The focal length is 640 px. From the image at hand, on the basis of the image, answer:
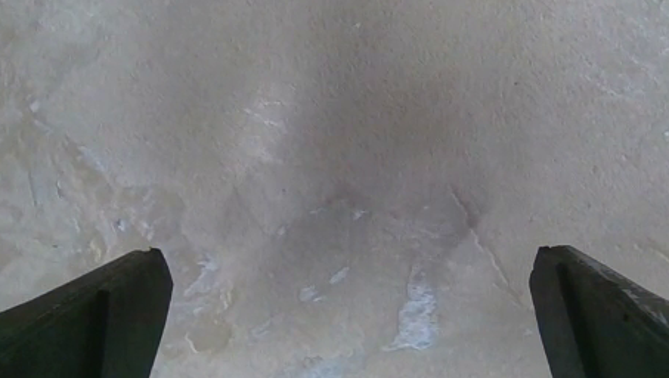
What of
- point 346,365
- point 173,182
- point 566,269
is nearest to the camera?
point 566,269

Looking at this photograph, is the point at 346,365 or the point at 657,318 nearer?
the point at 657,318

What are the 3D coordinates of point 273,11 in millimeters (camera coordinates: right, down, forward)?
(-15, -44, 156)

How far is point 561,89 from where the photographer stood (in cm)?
15.9

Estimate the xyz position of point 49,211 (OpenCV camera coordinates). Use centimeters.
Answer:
(-7.8, 0.6, 18.2)

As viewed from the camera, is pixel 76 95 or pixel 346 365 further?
pixel 346 365

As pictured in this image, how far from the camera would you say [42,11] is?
16.0cm

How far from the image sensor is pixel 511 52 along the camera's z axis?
0.156 m

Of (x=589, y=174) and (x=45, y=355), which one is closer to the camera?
(x=45, y=355)

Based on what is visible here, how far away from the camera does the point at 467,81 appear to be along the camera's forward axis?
159mm

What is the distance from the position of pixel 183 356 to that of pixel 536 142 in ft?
0.402

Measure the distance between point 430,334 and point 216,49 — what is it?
4.04 inches

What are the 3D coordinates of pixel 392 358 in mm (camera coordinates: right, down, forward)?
(18, 51, 196)

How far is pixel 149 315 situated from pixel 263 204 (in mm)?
47

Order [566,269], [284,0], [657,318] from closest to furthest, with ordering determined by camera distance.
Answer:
1. [657,318]
2. [566,269]
3. [284,0]

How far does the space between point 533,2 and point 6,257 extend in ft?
0.528

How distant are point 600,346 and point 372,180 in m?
0.078

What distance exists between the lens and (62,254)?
0.616 feet

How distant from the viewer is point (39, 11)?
0.524ft

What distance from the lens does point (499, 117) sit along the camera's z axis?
16.3 cm

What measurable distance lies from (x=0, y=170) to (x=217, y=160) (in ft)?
0.194

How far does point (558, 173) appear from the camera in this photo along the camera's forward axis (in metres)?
0.168

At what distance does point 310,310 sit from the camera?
190 mm
